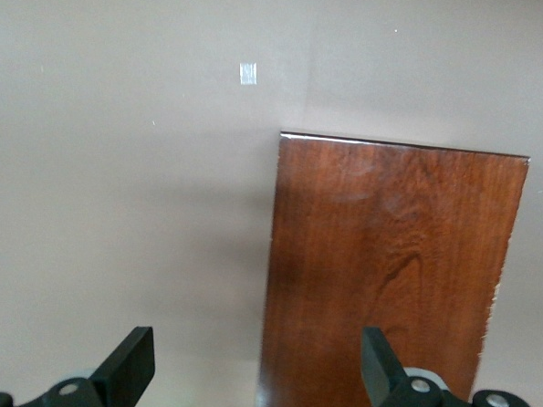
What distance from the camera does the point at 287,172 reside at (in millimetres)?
355

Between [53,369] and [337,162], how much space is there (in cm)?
66.4

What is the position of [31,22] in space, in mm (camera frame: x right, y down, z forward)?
(-353, -266, 524)

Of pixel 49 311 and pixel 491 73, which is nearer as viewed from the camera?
pixel 491 73

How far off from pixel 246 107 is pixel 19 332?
0.574m

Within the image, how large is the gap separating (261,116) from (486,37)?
355 millimetres

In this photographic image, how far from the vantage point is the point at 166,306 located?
2.051 ft

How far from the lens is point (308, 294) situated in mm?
385

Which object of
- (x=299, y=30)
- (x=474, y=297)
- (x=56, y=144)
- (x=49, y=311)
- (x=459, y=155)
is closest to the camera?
(x=459, y=155)

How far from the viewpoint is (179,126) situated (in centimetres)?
55.3

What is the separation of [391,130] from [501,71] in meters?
0.184

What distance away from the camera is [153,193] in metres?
0.579

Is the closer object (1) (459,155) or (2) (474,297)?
(1) (459,155)

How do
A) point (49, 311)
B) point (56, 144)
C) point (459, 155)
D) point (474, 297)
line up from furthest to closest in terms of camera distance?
point (49, 311) > point (56, 144) > point (474, 297) > point (459, 155)

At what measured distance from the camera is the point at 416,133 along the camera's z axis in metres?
0.546

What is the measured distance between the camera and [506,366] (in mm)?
639

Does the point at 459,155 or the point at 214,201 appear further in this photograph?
the point at 214,201

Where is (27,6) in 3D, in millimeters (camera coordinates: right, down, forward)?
(-354, -286, 519)

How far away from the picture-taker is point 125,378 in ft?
0.415

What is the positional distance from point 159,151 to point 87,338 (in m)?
0.370

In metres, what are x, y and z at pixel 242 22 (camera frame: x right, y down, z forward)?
(-0.043, -0.266, 0.516)

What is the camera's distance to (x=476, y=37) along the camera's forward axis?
51.1 centimetres

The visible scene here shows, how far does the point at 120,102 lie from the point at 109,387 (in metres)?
0.513
